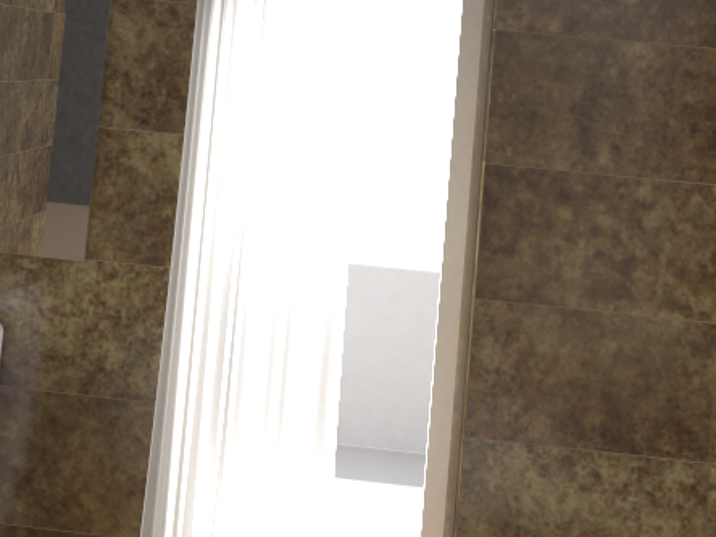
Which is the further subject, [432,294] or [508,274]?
[432,294]

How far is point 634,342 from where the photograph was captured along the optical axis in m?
3.84

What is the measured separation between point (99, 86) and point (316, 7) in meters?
0.63

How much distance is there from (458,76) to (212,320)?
3.07 feet

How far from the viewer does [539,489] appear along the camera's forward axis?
3900 mm

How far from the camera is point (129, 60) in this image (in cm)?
376

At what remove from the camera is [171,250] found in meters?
3.83

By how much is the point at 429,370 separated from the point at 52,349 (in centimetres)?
286

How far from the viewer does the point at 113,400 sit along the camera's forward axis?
3893mm

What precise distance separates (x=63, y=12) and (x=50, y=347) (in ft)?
2.97

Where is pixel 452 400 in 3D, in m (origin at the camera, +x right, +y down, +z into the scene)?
(0.25, 0.34, 3.98)

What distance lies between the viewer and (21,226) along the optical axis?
12.5 feet

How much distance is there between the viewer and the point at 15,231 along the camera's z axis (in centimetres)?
383

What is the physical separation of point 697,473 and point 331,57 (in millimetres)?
1432

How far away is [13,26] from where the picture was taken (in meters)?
3.75

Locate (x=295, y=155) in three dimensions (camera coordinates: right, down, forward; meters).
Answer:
(-0.17, -0.30, 3.79)

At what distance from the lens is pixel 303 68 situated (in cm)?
375

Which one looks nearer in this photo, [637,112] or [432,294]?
[637,112]

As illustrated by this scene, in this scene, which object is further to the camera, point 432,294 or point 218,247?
point 432,294

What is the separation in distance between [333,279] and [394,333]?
2.70 meters

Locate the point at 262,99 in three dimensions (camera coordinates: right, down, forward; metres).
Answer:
(-0.26, -0.45, 3.73)
